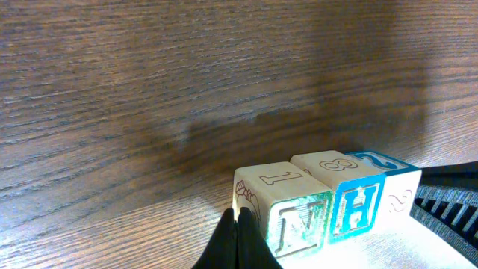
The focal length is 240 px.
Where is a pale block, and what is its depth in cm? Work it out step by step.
Location: (354, 179)
Edges: (329, 151), (367, 231)
Apparent span = sqrt((367 - 329)**2 + (231 - 151)**2) = 89 px
Real span ~ 4.1 cm
Depth = focal length * real span / apparent span = 240 * 4.1 / 89 = 11.1 cm
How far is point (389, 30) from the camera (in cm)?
12.6
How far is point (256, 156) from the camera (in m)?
0.112
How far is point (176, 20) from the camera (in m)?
0.083
